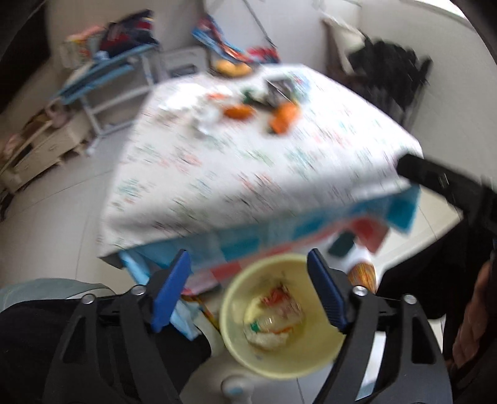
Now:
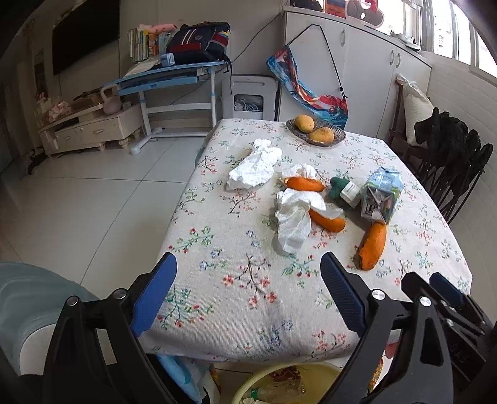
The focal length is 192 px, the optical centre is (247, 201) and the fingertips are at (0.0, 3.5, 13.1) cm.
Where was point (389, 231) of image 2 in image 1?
[304, 112]
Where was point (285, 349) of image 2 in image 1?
[216, 195]
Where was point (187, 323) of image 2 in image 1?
[136, 199]
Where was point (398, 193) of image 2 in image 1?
[295, 78]
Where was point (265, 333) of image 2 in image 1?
[195, 186]
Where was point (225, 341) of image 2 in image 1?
[165, 200]
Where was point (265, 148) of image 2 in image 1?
[186, 87]
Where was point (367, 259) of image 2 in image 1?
[279, 127]
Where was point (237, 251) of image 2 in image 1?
[170, 147]
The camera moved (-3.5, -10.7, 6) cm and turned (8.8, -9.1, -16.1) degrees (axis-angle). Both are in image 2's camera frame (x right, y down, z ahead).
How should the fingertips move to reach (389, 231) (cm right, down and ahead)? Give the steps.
In image 1: (304, 112)
Lens distortion: too large to triangulate
Estimated depth ≈ 21.8 cm
Right of the camera ≈ 20.5 cm
Down from the camera ≈ 4.2 cm
Offset = (right, down, depth) - fingertips = (20.5, 4.2, 21.8) - (0.0, 3.5, 13.1) = (20.5, 0.7, 8.7) cm
Between the fingers? no
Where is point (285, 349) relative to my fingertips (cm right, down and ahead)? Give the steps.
In image 1: (216, 195)
Lens distortion: too large to triangulate
Estimated depth ≈ 12.3 cm
Right of the camera ≈ 3.2 cm
Down from the camera ≈ 12.4 cm
Offset = (right, down, depth) - fingertips = (3.2, 12.4, 12.3) - (0.0, 3.5, 13.1) = (3.2, 8.9, -0.8) cm
Between the fingers? no
